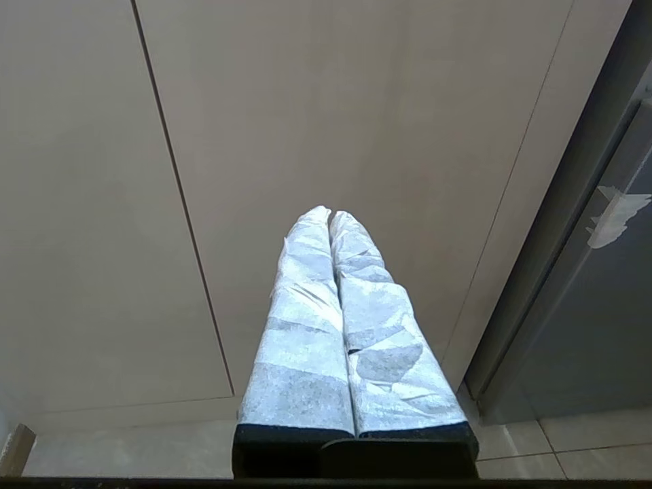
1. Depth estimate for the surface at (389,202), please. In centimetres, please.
About 65.1 centimetres from the camera.
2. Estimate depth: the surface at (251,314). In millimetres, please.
About 775 millimetres from the camera.
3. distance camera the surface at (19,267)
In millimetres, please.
The surface at (19,267) sits about 618 millimetres away.
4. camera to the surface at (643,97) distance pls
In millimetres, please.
I'd say 576 millimetres.
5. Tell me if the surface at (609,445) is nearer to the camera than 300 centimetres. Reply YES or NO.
YES
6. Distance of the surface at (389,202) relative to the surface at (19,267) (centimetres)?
55.5 centimetres
